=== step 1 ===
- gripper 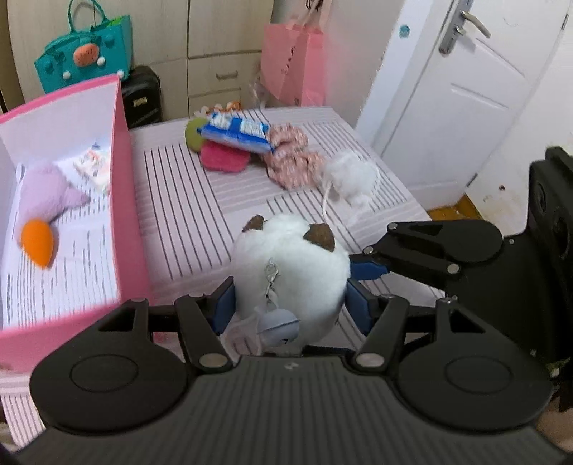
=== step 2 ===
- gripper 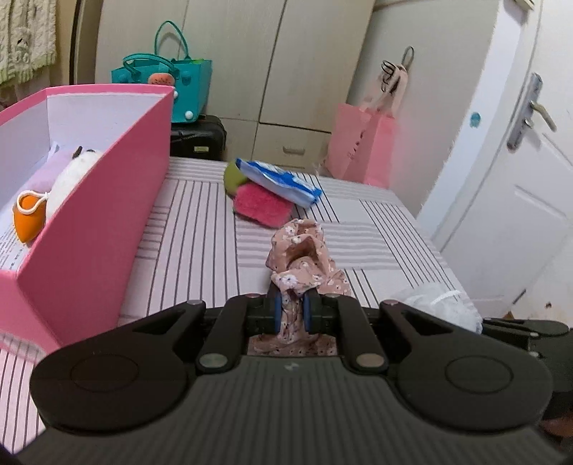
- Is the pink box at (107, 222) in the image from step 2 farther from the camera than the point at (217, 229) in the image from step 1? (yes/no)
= No.
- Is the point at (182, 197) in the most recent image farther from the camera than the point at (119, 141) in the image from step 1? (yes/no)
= Yes.
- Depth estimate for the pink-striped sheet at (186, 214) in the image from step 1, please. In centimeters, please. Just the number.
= 27.2
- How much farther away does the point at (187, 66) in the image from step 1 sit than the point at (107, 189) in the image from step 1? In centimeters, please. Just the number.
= 62.0
